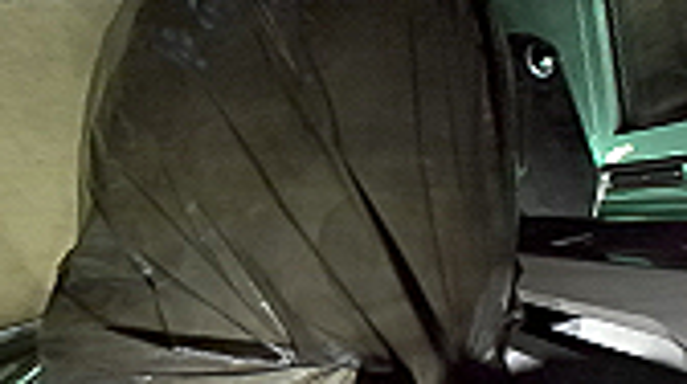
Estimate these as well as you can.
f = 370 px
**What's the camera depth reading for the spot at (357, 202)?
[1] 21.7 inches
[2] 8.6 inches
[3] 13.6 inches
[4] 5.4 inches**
[4]

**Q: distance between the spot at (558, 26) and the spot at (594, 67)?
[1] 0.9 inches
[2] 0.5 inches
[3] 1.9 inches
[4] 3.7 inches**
[4]

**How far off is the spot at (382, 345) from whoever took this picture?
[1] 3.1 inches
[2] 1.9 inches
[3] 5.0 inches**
[3]

